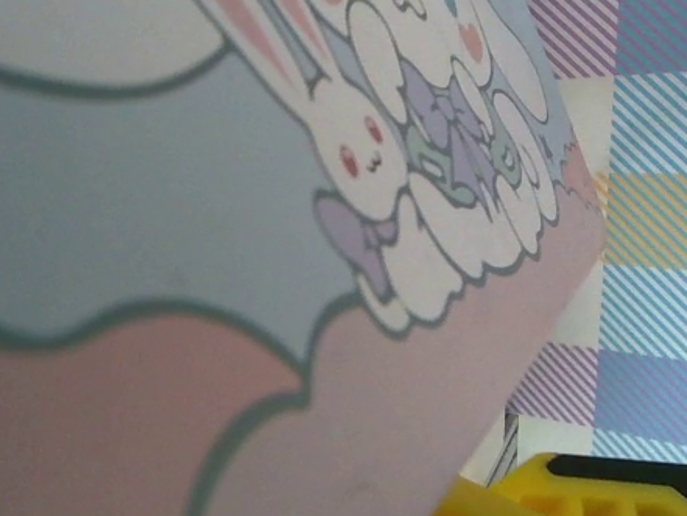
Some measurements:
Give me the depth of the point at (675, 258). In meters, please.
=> ~0.583 meters.
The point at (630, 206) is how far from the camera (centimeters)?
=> ~58.8 centimeters.
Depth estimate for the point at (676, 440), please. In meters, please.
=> ~0.622 meters.
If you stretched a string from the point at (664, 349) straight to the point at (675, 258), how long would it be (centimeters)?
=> ~9.1 centimeters.
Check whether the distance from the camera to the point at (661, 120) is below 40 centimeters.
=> Nope.
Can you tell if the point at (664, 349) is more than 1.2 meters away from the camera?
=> Nope.
